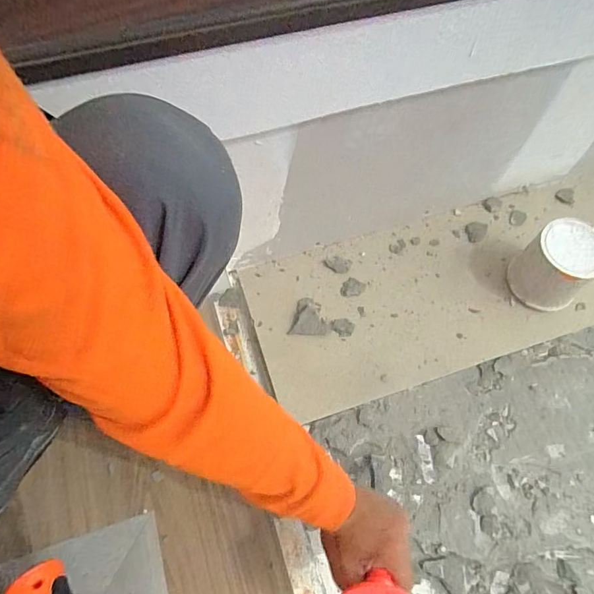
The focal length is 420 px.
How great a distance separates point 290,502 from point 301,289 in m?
0.371

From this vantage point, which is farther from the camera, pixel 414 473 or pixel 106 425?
pixel 414 473

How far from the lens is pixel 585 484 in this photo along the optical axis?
1.878 feet

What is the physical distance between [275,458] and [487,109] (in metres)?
0.523

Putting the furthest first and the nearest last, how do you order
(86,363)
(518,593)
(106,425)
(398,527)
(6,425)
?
(518,593) > (398,527) > (106,425) > (6,425) > (86,363)

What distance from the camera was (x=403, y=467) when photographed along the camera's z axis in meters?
0.588

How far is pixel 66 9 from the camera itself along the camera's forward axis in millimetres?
324

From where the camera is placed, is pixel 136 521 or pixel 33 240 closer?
pixel 33 240

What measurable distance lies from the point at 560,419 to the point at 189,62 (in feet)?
2.217

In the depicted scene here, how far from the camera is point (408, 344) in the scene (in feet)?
2.156

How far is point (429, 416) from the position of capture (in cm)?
61.4

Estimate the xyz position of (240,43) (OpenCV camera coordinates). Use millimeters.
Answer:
(-48, -220, 377)

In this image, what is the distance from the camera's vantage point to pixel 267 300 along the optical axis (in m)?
0.693

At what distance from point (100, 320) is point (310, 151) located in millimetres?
390

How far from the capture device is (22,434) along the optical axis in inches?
10.67

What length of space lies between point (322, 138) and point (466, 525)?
547 mm

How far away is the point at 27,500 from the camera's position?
58.0 centimetres

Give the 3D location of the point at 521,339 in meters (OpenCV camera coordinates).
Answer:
(0.368, 0.071, 0.665)

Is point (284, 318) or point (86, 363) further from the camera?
point (284, 318)

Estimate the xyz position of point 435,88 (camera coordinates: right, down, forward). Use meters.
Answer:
(0.164, -0.246, 0.501)

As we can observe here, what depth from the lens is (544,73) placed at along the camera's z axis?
53.7cm

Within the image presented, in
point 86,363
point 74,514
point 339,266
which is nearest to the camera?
point 86,363

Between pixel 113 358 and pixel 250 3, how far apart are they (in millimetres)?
309
